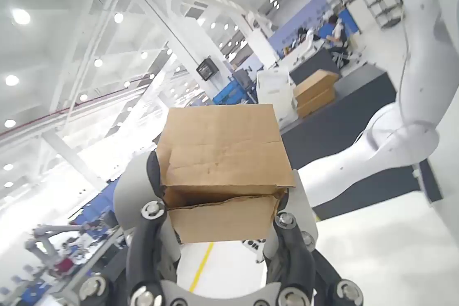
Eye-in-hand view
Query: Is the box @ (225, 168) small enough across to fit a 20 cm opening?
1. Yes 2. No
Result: 1
